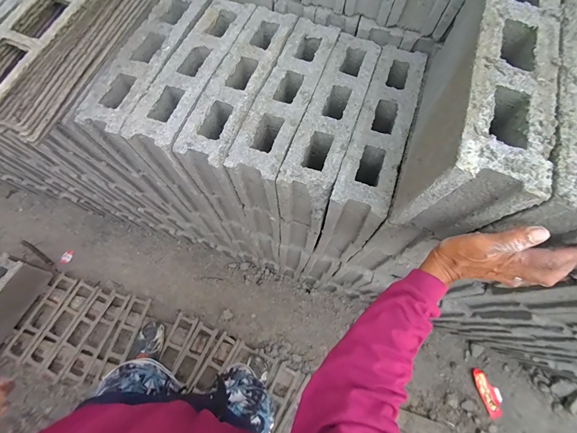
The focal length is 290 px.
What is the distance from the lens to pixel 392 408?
0.336 m

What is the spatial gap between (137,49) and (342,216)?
1.787ft

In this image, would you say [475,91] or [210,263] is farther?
[210,263]

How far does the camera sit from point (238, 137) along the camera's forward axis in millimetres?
526

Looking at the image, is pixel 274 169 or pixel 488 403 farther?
pixel 488 403

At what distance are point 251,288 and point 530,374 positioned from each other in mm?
1345

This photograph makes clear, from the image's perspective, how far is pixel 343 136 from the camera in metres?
0.536

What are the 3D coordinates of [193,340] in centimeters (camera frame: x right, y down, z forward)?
(-42.1, 55.2, 129.1)

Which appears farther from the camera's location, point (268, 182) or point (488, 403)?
point (488, 403)

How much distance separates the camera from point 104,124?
0.533m

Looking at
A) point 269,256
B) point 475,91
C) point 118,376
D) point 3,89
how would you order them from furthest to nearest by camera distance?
point 269,256
point 118,376
point 3,89
point 475,91

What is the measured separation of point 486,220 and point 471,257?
0.052m

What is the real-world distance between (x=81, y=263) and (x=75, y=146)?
40.64 inches

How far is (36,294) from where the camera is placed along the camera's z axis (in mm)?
1330

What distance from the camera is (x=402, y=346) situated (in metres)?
0.356

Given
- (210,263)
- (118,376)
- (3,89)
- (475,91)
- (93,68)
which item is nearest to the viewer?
(475,91)

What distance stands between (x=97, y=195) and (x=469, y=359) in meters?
1.768

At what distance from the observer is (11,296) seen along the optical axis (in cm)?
123.9

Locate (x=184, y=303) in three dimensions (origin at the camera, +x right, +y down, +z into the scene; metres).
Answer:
(-0.502, 0.422, 1.407)

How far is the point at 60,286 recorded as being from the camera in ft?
4.548

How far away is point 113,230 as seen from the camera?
5.019 ft

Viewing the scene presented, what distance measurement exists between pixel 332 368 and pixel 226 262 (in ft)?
3.813

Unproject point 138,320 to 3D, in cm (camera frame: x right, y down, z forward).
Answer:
(-68.5, 47.6, 132.9)
